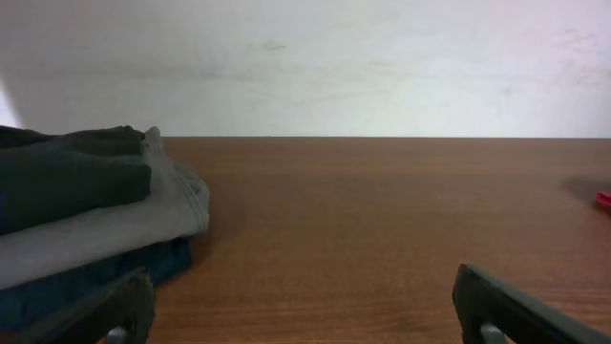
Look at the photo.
Q1. What forward advance puts the fingertips level with the dark cloth located at <71, 173>?
A1. Around 171 millimetres forward.

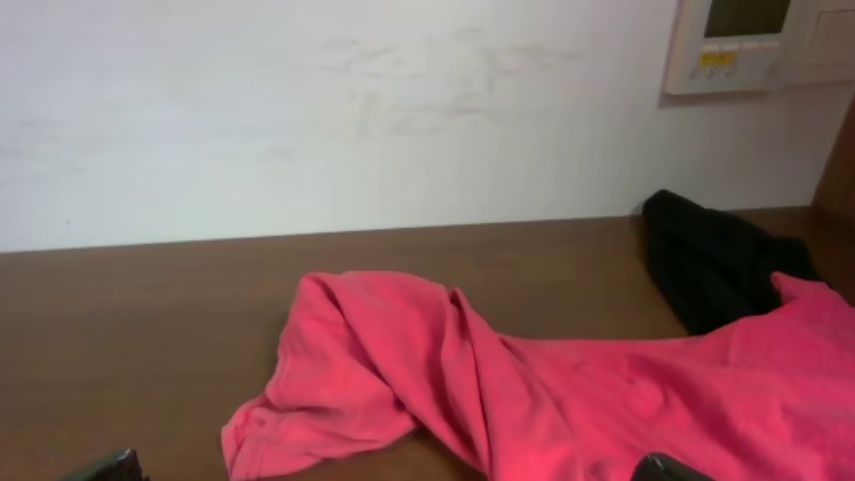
Q2. What forward advance puts the fingertips level with the red cloth located at <767, 400>?
A2. Around 178 millimetres forward.

